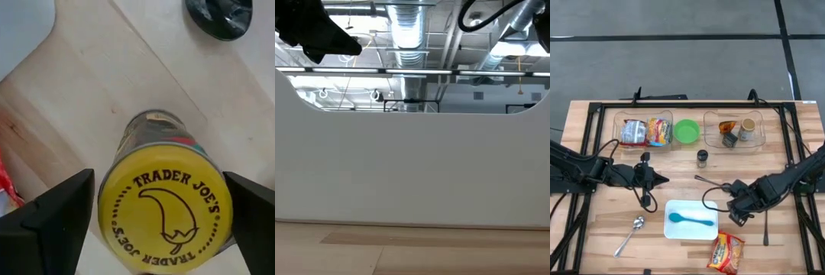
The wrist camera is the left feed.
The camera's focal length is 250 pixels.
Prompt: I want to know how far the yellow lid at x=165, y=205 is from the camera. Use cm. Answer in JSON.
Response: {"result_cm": 8.2}

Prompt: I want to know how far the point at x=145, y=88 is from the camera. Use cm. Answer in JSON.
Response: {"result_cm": 18.1}

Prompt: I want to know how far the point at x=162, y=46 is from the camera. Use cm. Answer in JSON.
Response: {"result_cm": 17.3}

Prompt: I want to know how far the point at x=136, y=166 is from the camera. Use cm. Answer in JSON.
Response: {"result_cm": 8.1}

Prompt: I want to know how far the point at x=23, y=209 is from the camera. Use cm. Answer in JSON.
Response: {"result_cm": 6.8}

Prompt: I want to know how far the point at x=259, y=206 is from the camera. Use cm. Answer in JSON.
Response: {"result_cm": 7.6}

